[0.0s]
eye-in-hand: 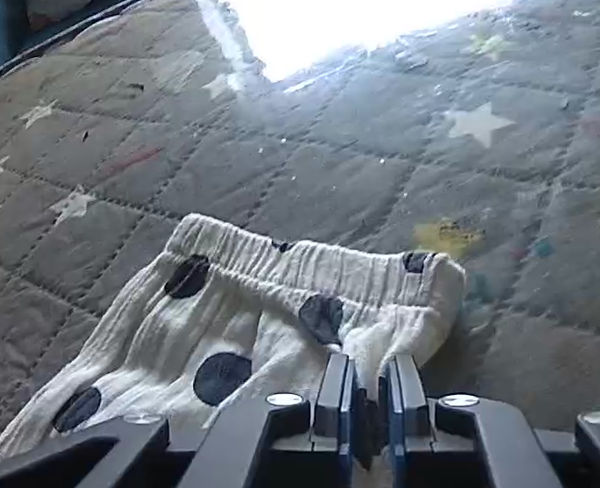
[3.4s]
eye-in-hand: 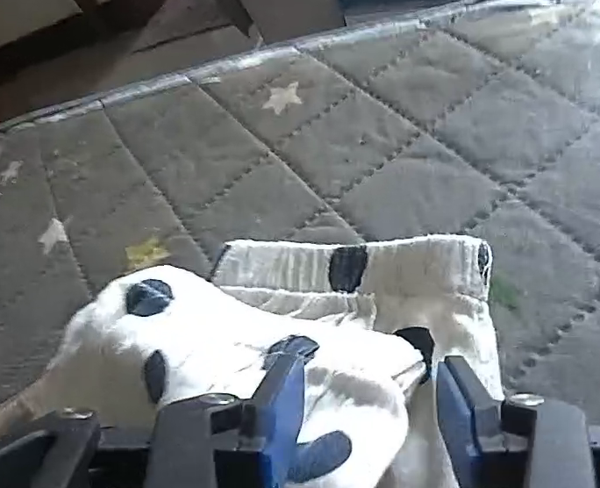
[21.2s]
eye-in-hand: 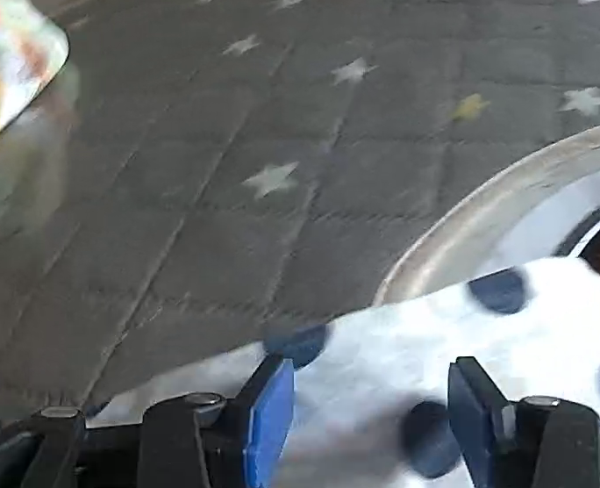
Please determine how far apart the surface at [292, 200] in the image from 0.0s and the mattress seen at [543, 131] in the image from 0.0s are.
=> Approx. 9.9 centimeters
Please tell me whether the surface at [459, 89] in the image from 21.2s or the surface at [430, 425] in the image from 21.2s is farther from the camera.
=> The surface at [459, 89] in the image from 21.2s
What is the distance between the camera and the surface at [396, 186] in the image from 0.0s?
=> Approx. 23.7 centimeters
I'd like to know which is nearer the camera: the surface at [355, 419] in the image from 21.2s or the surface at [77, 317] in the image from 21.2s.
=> The surface at [355, 419] in the image from 21.2s
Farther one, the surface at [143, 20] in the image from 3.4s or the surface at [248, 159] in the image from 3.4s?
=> The surface at [143, 20] in the image from 3.4s
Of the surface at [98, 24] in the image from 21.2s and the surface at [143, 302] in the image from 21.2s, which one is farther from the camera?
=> The surface at [98, 24] in the image from 21.2s
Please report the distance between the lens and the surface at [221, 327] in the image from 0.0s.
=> Approx. 20.8 centimeters
